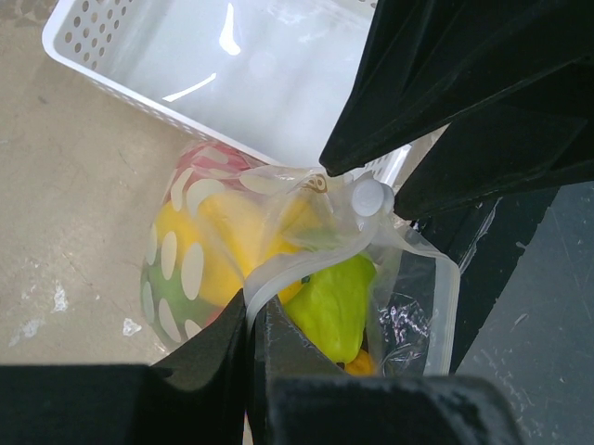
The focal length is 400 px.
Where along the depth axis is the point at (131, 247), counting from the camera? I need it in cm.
37.4
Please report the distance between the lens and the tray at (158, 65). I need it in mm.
386
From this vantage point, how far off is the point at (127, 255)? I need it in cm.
37.3
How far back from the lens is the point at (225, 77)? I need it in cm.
39.2
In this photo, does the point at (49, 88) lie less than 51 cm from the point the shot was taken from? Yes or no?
Yes.
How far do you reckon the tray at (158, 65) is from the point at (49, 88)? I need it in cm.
10.7
